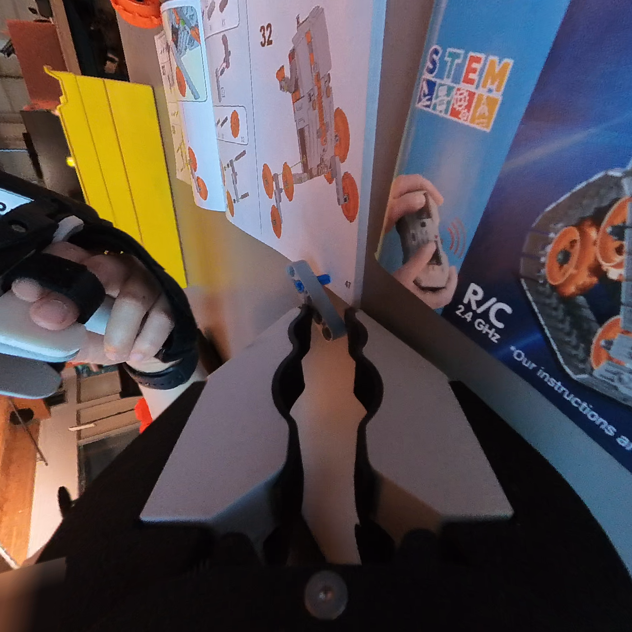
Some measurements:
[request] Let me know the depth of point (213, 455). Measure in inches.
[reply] From the lens, point (213, 455) is about 2.9 in away.
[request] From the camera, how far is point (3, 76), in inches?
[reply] In this image, the depth of point (3, 76) is roughly 206.3 in.
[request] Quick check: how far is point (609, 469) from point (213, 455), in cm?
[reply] Point (609, 469) and point (213, 455) sit about 8.5 cm from each other.
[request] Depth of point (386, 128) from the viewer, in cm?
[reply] Along the camera's viewing axis, point (386, 128) is 11.7 cm out.
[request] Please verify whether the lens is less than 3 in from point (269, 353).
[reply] no
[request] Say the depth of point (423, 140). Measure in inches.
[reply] Point (423, 140) appears at a camera distance of 3.8 in.
